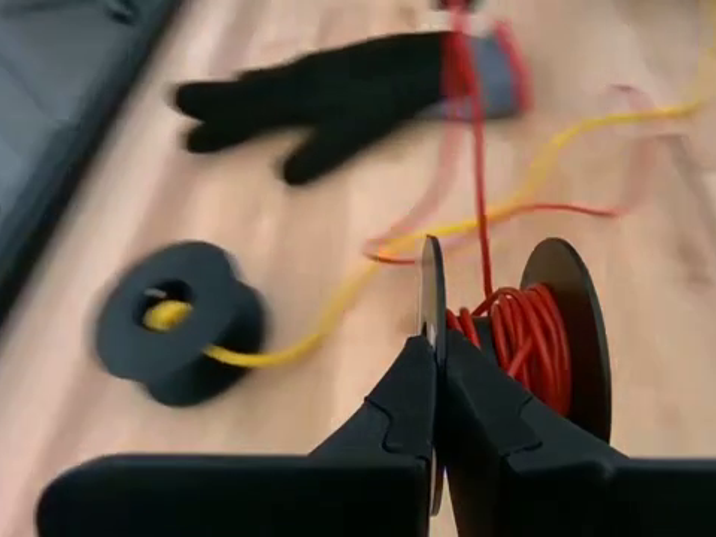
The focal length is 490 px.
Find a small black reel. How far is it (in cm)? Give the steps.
Pixel: (149, 357)
Edge pixels: (144, 388), (225, 252)
Size in pixels = √((225 − 144)² + (388 − 252)²) = 158 px
Physical size ≈ 6.4 cm
Distance from the camera = focal length × physical size ÷ size in pixels = 490 × 6.4 ÷ 158 = 19.8 cm
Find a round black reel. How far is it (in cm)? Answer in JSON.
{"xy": [591, 367], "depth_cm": 11.5}
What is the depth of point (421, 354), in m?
0.091
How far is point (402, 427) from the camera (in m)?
0.064
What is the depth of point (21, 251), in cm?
27.2
